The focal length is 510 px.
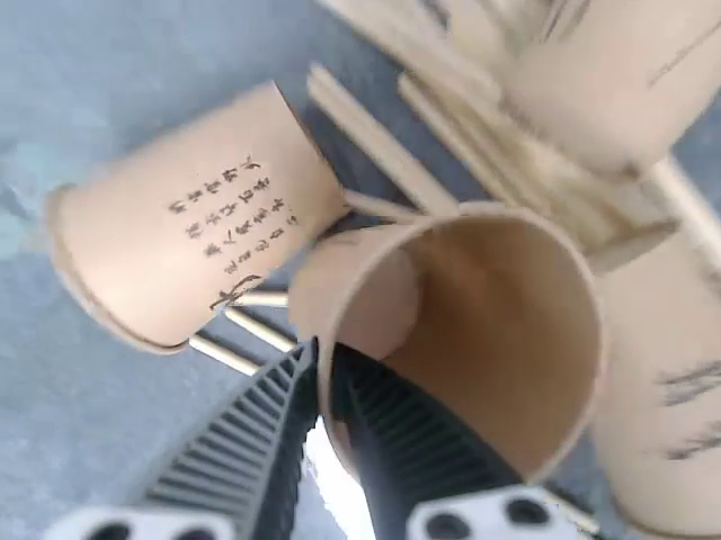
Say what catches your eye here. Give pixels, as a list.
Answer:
- paper cup (486, 327)

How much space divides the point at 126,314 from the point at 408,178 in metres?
0.119

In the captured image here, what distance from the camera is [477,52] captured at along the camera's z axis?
0.636ft

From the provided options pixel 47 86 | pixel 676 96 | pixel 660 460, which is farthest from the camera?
pixel 47 86

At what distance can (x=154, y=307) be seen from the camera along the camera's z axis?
0.165 m

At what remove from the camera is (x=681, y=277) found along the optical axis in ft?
0.502

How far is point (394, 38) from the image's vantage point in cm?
19.9

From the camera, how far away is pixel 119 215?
15.7 centimetres

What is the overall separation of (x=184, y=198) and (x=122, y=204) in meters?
0.019

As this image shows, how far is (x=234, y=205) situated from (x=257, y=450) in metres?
0.089

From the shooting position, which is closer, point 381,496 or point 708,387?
point 381,496

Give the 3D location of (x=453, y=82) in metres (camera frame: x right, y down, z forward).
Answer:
(0.037, -0.073, 0.198)

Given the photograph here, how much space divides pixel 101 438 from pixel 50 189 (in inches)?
4.76

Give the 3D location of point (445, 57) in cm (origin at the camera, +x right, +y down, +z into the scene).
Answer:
(3.3, -8.1, 19.4)

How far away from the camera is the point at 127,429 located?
24.8 cm

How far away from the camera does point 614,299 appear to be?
15.6cm

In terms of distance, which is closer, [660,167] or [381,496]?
[381,496]

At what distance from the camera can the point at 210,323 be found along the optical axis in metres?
0.233
